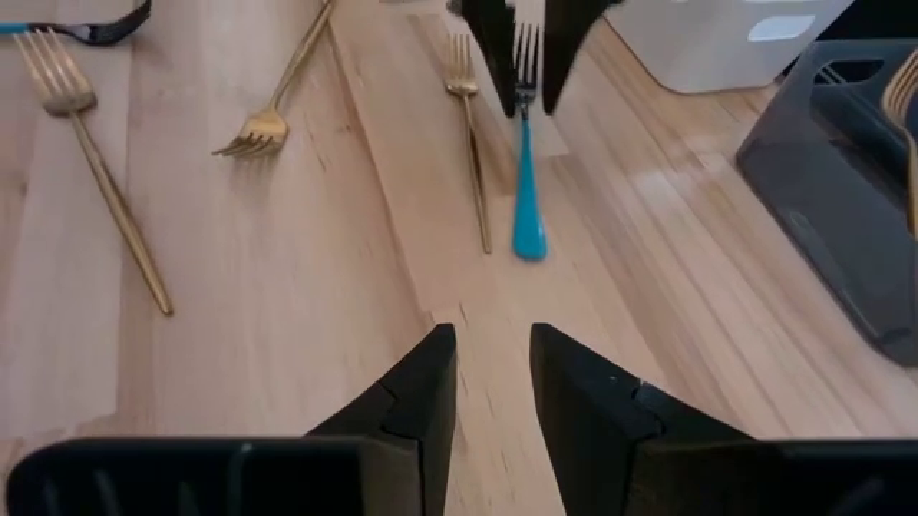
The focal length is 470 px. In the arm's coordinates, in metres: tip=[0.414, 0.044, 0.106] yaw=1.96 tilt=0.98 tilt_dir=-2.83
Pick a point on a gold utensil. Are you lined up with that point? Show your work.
Gold utensil: pixel (62, 83)
Spot straight below the gripper: (449, 455)
Offset right in the picture ≈ -0.241 m
Offset up in the picture ≈ 0.201 m
Picture right, in the arm's axes = (cos(yaw), sin(yaw)) = (cos(1.96), sin(1.96)) = (-0.379, 0.925)
Picture up, in the arm's axes = (-sin(yaw), cos(yaw)) = (-0.925, -0.379)
Move = offset right * picture right + offset up * picture up = -0.241 * (-0.379, 0.925) + 0.201 * (-0.925, -0.379) = (-0.095, -0.299) m
Goal = tip + move = (0.414, 0.044) + (-0.095, -0.299) = (0.319, -0.255) m
Distance to move = sqrt((-0.095)^2 + (-0.299)^2) = 0.314 m
Lined up (within 0.02 m)? 0.314 >= 0.02, so no
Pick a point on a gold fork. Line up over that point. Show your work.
Gold fork: pixel (461, 76)
Spot straight below the gripper: (449, 455)
Offset right in the picture ≈ 0.004 m
Offset up in the picture ≈ 0.268 m
Picture right, in the arm's axes = (cos(yaw), sin(yaw)) = (cos(1.96), sin(1.96)) = (-0.379, 0.925)
Picture up, in the arm's axes = (-sin(yaw), cos(yaw)) = (-0.925, -0.379)
Move = offset right * picture right + offset up * picture up = 0.004 * (-0.379, 0.925) + 0.268 * (-0.925, -0.379) = (-0.249, -0.098) m
Goal = tip + move = (0.414, 0.044) + (-0.249, -0.098) = (0.165, -0.054) m
Distance to move = sqrt((-0.249)^2 + (-0.098)^2) = 0.268 m
Lined up already (within 0.02 m)? 0.268 >= 0.02, so no
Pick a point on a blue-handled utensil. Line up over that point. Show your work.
Blue-handled utensil: pixel (101, 35)
Spot straight below the gripper: (449, 455)
Offset right in the picture ≈ -0.242 m
Offset up in the picture ≈ 0.256 m
Picture right, in the arm's axes = (cos(yaw), sin(yaw)) = (cos(1.96), sin(1.96)) = (-0.379, 0.925)
Picture up, in the arm's axes = (-sin(yaw), cos(yaw)) = (-0.925, -0.379)
Move = offset right * picture right + offset up * picture up = -0.242 * (-0.379, 0.925) + 0.256 * (-0.925, -0.379) = (-0.145, -0.321) m
Goal = tip + move = (0.414, 0.044) + (-0.145, -0.321) = (0.269, -0.277) m
Distance to move = sqrt((-0.145)^2 + (-0.321)^2) = 0.352 m
Lined up already (within 0.02 m)? 0.352 >= 0.02, so no
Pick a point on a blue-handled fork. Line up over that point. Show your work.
Blue-handled fork: pixel (531, 245)
Spot straight below the gripper: (449, 455)
Offset right in the picture ≈ 0.045 m
Offset up in the picture ≈ 0.115 m
Picture right, in the arm's axes = (cos(yaw), sin(yaw)) = (cos(1.96), sin(1.96)) = (-0.379, 0.925)
Picture up, in the arm's axes = (-sin(yaw), cos(yaw)) = (-0.925, -0.379)
Move = offset right * picture right + offset up * picture up = 0.045 * (-0.379, 0.925) + 0.115 * (-0.925, -0.379) = (-0.123, -0.002) m
Goal = tip + move = (0.414, 0.044) + (-0.123, -0.002) = (0.291, 0.042) m
Distance to move = sqrt((-0.123)^2 + (-0.002)^2) = 0.123 m
Lined up already (within 0.02 m)? 0.123 >= 0.02, so no
